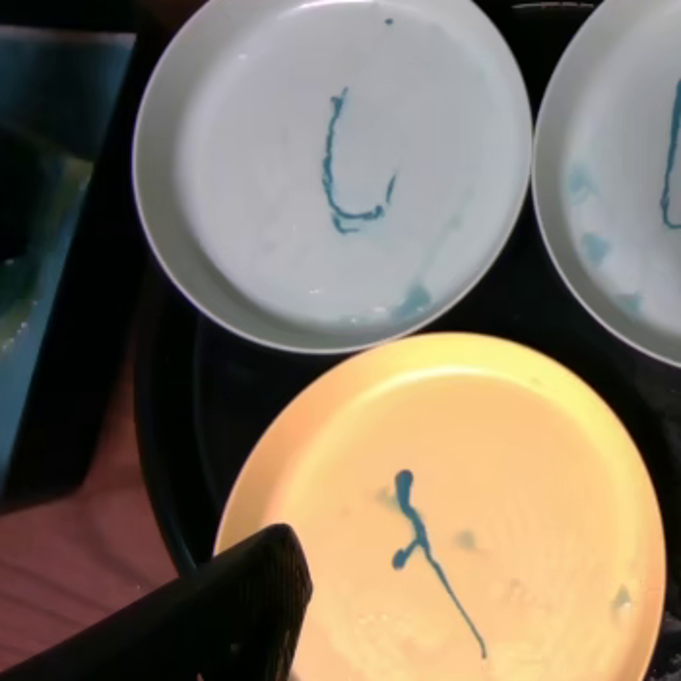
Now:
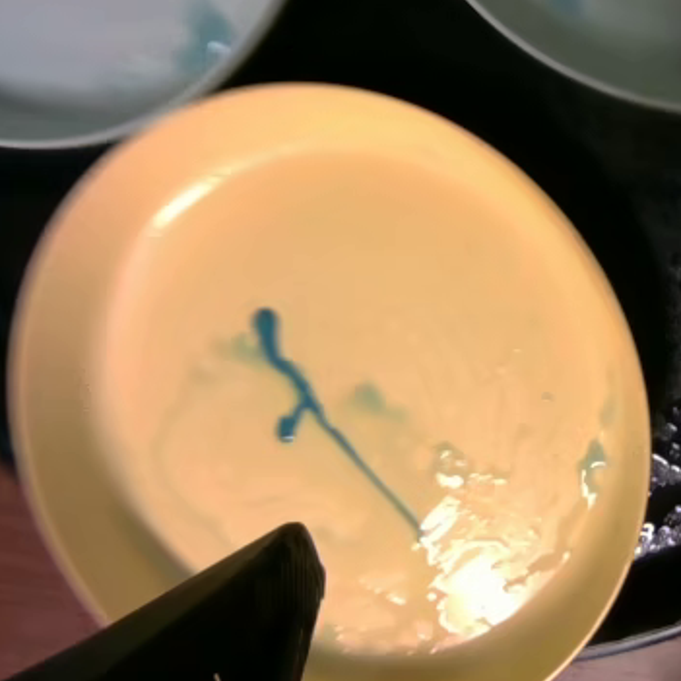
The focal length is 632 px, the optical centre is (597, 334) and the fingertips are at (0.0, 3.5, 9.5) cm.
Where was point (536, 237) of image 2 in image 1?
[599, 440]
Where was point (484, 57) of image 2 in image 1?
[579, 330]
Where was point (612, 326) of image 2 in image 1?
[645, 499]
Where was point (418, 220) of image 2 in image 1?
[524, 422]
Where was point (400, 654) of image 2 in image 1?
out of view
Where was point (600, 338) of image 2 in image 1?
[635, 509]
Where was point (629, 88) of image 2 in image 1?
[664, 354]
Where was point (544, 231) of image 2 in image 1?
[606, 436]
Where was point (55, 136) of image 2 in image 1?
[311, 347]
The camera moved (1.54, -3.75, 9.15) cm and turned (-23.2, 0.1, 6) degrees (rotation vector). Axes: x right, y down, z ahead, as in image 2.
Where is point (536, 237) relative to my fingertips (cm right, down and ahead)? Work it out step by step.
Same point in image 1: (599, 440)
Lens distortion: small
Without the rotation = (599, 440) rotated by (23.2, -0.1, -6) degrees = (595, 180)
Disparity in x = 595 - 536 = 59 px
Pixels from centre = 595 - 597 = -2 px
Depth = (focal length * move right - pixels from centre * move ahead) / disparity = (632 * 1.54 - (-2) * 9.15) / 59 = (973.28 - (-18.3)) / 59 = 991.58 / 59 = 16.8 cm
Right of the camera = (x - centre x) * depth / focal length = (536 - 597) * 16.8 / 632 = -1.6 cm
Down from the camera = (y - centre y) * depth / focal length = (237 - 334) * 16.8 / 632 = -2.6 cm
Offset = (right, down, depth) - fingertips = (-1.6, -2.6, 16.8) - (0.0, 3.5, 9.5) = (-1.6, -6.1, 7.3) cm
Between the fingers? no
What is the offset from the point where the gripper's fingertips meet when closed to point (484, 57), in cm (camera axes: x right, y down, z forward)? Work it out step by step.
Same point in image 1: (579, 330)
Lens distortion: small
Without the rotation = (579, 330) rotated by (23.2, -0.1, -6) degrees = (561, 61)
Disparity in x = 561 - 484 = 77 px
Pixels from centre = 561 - 597 = -36 px
Depth = (focal length * move right - pixels from centre * move ahead) / disparity = (632 * 1.54 - (-36) * 9.15) / 77 = (973.28 - (-329.4)) / 77 = 1302.68 / 77 = 16.9 cm
Right of the camera = (x - centre x) * depth / focal length = (484 - 597) * 16.9 / 632 = -3.0 cm
Down from the camera = (y - centre y) * depth / focal length = (57 - 334) * 16.9 / 632 = -7.4 cm
Offset = (right, down, depth) - fingertips = (-3.0, -7.4, 16.9) - (0.0, 3.5, 9.5) = (-3.0, -10.9, 7.4) cm
Between the fingers? no
